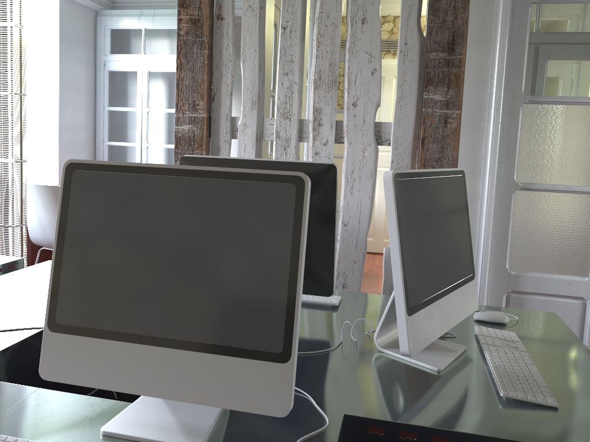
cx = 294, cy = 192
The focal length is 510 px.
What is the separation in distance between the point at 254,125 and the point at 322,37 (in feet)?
1.86

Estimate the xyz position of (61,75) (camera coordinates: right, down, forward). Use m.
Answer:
(-2.62, -1.31, 5.72)

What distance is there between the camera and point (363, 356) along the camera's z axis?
1304 mm

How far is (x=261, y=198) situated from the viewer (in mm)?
899

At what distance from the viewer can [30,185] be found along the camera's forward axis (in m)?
3.45

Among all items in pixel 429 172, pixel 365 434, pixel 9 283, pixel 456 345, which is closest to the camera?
pixel 365 434

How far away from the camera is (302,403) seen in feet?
3.45

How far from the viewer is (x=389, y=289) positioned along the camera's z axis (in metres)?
2.61

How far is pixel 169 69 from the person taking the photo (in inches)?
241

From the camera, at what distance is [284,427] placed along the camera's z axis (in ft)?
3.15

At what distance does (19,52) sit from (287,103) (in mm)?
1686

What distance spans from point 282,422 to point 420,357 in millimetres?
466

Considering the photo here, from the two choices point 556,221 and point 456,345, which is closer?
point 456,345

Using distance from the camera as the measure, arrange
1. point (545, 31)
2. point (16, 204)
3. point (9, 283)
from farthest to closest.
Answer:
point (16, 204), point (545, 31), point (9, 283)

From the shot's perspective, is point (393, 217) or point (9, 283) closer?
point (393, 217)

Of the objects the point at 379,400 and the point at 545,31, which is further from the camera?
the point at 545,31

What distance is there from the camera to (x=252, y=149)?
2694 millimetres

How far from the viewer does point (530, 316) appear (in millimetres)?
1689

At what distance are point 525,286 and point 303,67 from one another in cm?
236

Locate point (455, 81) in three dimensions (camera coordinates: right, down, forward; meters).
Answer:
(0.76, -0.53, 2.41)

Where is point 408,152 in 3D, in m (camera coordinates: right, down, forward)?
(0.56, -0.20, 2.53)

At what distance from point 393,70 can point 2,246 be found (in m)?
4.38

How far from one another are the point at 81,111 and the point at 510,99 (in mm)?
5181
